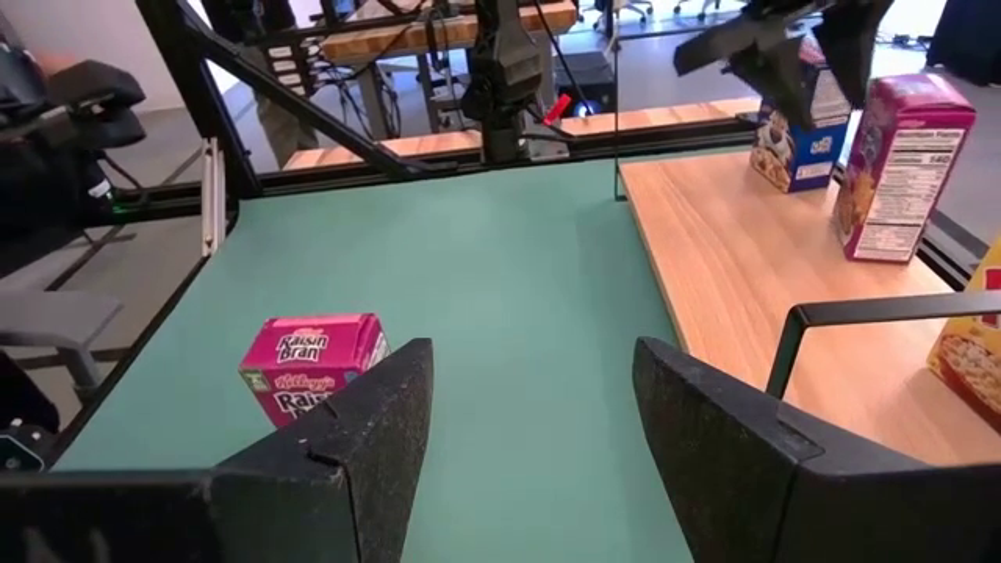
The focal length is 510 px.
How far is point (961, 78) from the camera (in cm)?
262.5
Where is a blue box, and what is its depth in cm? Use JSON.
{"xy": [793, 154], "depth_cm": 45.9}
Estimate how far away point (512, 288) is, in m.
0.494
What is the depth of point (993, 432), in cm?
27.2
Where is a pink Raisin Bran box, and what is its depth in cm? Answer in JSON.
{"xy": [310, 352], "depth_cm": 28.7}
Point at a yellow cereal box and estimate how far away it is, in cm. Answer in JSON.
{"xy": [964, 358], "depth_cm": 28.3}
